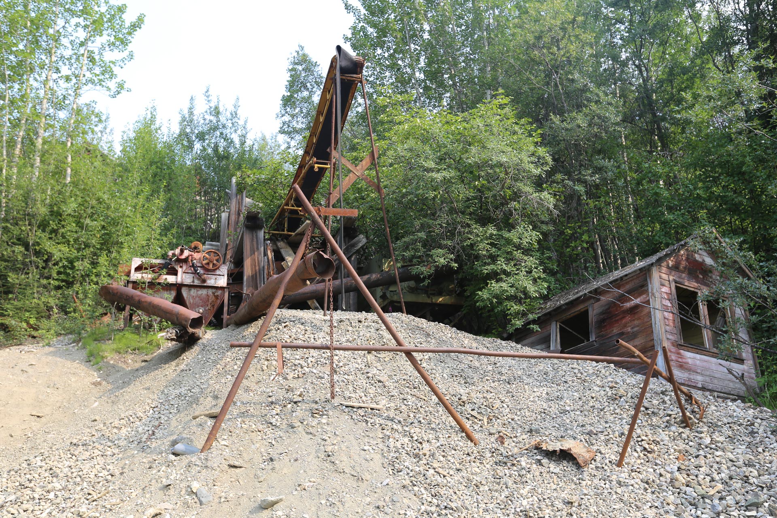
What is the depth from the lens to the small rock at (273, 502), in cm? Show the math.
Edge pixels: (259, 503), (283, 500)
Real size parallel to the image plane ~ 19.6 cm
Size in pixels = sqrt((283 - 259)**2 + (503 - 500)**2) = 24 px
Focal length ~ 540 px
Depth = focal length * real size / size in pixels = 540 * 19.6 / 24 = 441.0 cm
